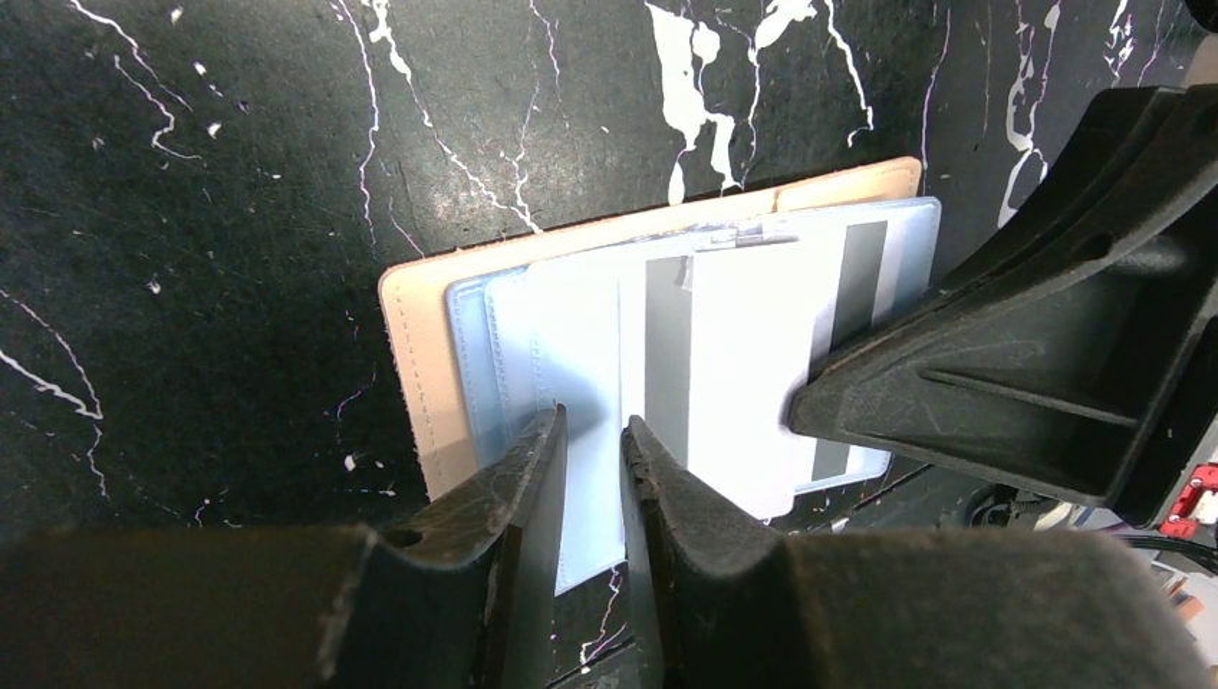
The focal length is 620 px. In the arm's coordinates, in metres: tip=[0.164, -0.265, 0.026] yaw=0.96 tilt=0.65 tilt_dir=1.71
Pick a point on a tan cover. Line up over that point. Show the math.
Tan cover: pixel (417, 280)
Where the gripper would land: (577, 414)
Error right in the image ~ -0.034 m
Error up in the image ~ 0.038 m
Image right, in the arm's axes = (cos(yaw), sin(yaw)) = (cos(0.96), sin(0.96)) = (0.574, 0.819)
Image up, in the arm's axes = (-sin(yaw), cos(yaw)) = (-0.819, 0.574)
Move = error right * image right + error up * image up = -0.034 * (0.574, 0.819) + 0.038 * (-0.819, 0.574) = (-0.051, -0.006) m
New position = tip + move = (0.164, -0.265) + (-0.051, -0.006) = (0.113, -0.271) m
Distance to move = sqrt((-0.051)**2 + (-0.006)**2) = 0.051 m
Lined up before the move (within 0.02 m)? 0.051 >= 0.02, so no
